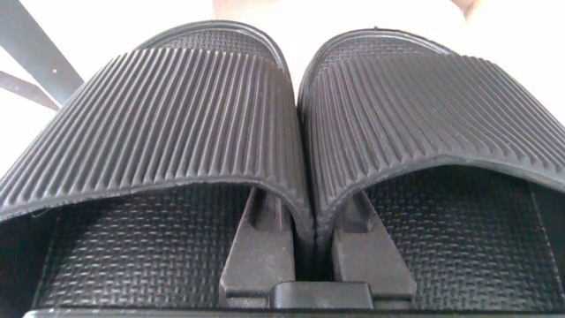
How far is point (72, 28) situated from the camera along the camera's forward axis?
0.402 meters

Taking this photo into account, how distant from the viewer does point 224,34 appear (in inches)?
6.13

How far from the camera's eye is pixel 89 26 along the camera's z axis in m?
0.387

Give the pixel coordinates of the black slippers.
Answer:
(195, 115)
